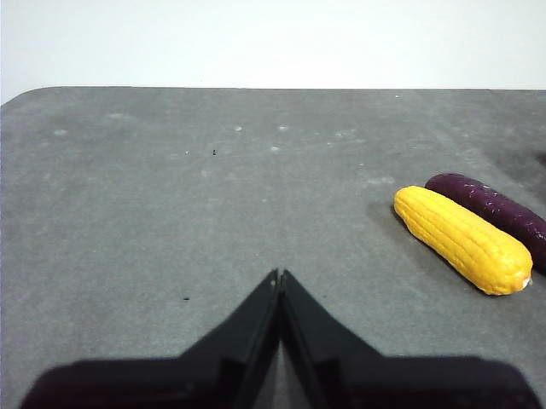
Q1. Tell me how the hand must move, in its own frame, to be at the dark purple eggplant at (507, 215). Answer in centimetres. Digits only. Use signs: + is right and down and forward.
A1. +18.9, +4.9, +18.5

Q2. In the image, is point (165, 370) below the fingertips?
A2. yes

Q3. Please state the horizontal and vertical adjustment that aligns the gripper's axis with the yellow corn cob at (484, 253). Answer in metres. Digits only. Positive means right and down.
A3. +0.147, +0.059

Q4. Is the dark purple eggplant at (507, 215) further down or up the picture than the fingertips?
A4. up

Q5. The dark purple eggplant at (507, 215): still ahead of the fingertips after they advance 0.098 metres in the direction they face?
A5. yes

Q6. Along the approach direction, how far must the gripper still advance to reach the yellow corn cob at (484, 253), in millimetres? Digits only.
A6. 136

